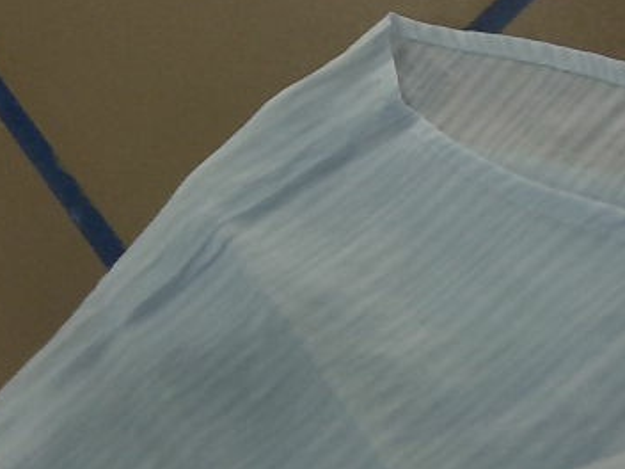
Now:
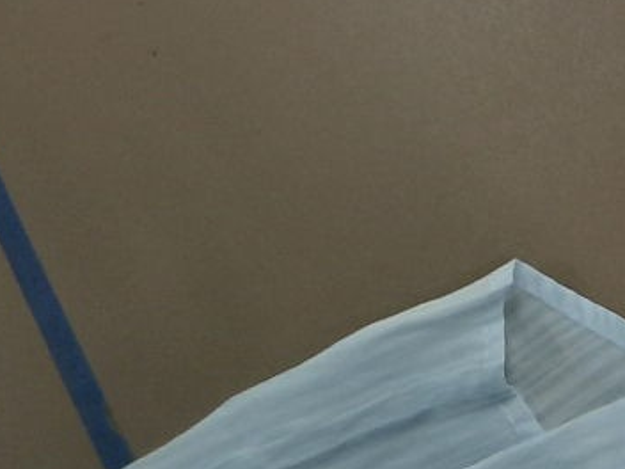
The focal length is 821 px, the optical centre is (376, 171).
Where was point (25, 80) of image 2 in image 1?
out of view
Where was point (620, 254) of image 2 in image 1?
out of view
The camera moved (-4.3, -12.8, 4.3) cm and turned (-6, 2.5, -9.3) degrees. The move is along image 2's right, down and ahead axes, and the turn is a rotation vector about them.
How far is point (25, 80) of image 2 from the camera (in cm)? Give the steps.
Match in image 1: out of view, so can't triangulate
Depth ~ 29.9 cm
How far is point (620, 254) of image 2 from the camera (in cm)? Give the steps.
Match in image 1: out of view, so can't triangulate
Depth ~ 23.8 cm
